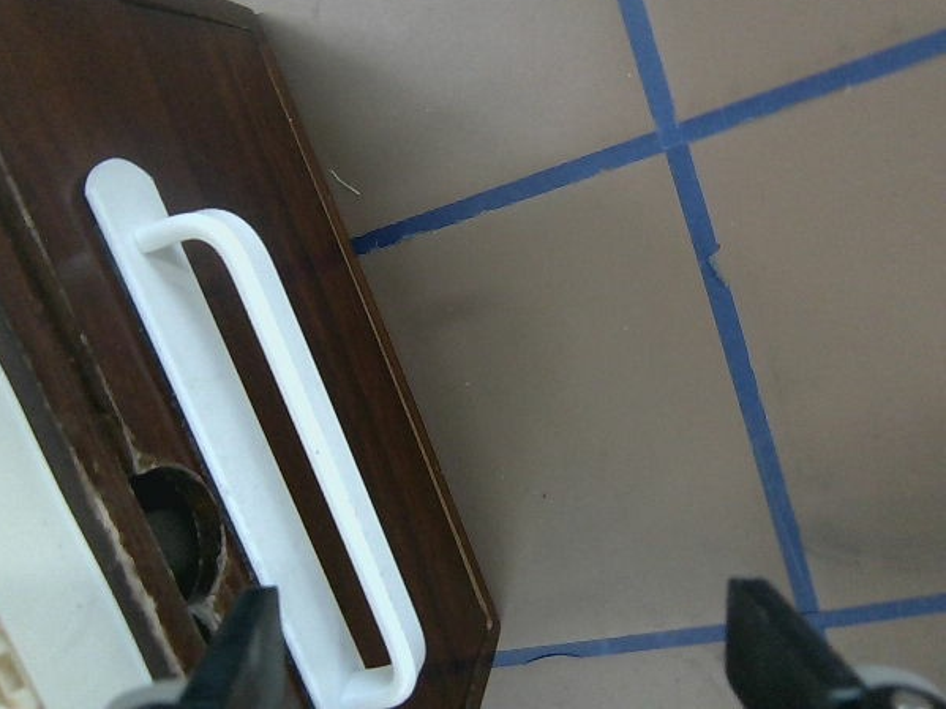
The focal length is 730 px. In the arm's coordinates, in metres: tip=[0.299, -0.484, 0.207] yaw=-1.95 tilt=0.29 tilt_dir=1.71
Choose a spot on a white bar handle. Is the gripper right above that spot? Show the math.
White bar handle: pixel (319, 427)
Where the gripper would land: (575, 353)
Offset right in the picture ≈ -0.058 m
Offset up in the picture ≈ 0.021 m (measured in the arm's xy plane; from this camera angle, the point appears below the landing spot)
Picture right, in the arm's axes = (cos(yaw), sin(yaw)) = (cos(-1.95), sin(-1.95)) = (-0.370, -0.929)
Picture up, in the arm's axes = (-sin(yaw), cos(yaw)) = (0.929, -0.370)
Move = offset right × picture right + offset up × picture up = -0.058 × (-0.370, -0.929) + 0.021 × (0.929, -0.370) = (0.041, 0.046) m
New position = tip + move = (0.299, -0.484) + (0.041, 0.046) = (0.340, -0.438) m
Distance to move = √(0.041² + 0.046²) = 0.062 m
Lined up (within 0.02 m)? 0.062 ≥ 0.02, so no
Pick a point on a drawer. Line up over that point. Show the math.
Drawer: pixel (125, 123)
Where the gripper would land: (575, 353)
Offset right in the picture ≈ -0.128 m
Offset up in the picture ≈ 0.107 m
Picture right, in the arm's axes = (cos(yaw), sin(yaw)) = (cos(-1.95), sin(-1.95)) = (-0.370, -0.929)
Picture up, in the arm's axes = (-sin(yaw), cos(yaw)) = (0.929, -0.370)
Move = offset right × picture right + offset up × picture up = -0.128 × (-0.370, -0.929) + 0.107 × (0.929, -0.370) = (0.147, 0.079) m
New position = tip + move = (0.299, -0.484) + (0.147, 0.079) = (0.446, -0.405) m
Distance to move = √(0.147² + 0.079²) = 0.167 m
Already lined up (within 0.02 m)? 0.167 ≥ 0.02, so no
